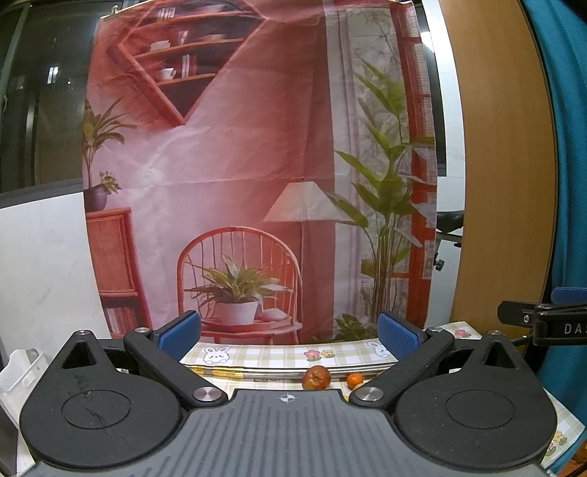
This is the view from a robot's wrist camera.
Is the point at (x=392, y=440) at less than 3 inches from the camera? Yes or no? yes
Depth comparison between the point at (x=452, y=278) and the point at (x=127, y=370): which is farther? the point at (x=452, y=278)
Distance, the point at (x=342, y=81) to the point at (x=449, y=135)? approximately 31.4 inches
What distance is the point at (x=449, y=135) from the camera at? approximately 45.9 inches
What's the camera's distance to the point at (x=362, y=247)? approximately 34.5 inches
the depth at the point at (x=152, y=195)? approximately 30.5 inches
